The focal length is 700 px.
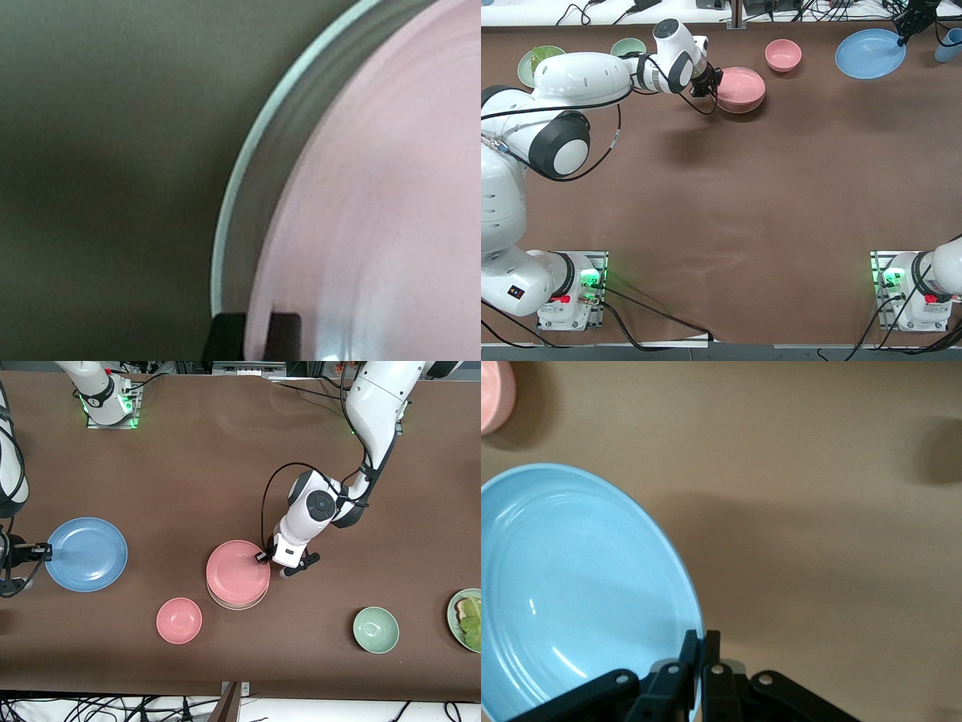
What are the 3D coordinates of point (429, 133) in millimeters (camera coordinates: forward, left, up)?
(190, -53, 13)

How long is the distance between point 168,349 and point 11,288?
0.170ft

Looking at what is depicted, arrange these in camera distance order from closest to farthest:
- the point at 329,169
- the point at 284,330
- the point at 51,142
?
1. the point at 284,330
2. the point at 329,169
3. the point at 51,142

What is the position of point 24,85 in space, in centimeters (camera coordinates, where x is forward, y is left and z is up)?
(19.7, 6.0, 2.7)

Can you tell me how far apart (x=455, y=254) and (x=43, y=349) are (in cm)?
12.5

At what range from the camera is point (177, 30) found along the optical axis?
0.662 ft

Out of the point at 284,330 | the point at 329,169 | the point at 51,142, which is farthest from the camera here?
the point at 51,142

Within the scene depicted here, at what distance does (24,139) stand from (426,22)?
0.116 m

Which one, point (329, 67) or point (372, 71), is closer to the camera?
point (372, 71)

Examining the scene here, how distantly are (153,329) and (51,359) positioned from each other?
31 mm

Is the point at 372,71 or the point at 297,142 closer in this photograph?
the point at 372,71

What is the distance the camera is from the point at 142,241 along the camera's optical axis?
0.218 meters

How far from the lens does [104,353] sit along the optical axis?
226mm

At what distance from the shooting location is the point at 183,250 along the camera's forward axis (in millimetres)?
222

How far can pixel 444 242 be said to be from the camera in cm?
19.9

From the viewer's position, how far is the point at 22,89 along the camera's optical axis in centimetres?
19.8

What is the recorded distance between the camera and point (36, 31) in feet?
0.636

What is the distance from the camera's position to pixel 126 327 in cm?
22.5

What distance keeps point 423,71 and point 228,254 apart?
0.080 metres

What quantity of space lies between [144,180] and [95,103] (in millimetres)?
27

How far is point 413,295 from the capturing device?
19.6 centimetres

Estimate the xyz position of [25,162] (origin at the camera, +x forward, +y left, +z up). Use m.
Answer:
(0.204, 0.061, 0.006)

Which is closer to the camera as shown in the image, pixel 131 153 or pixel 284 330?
pixel 284 330
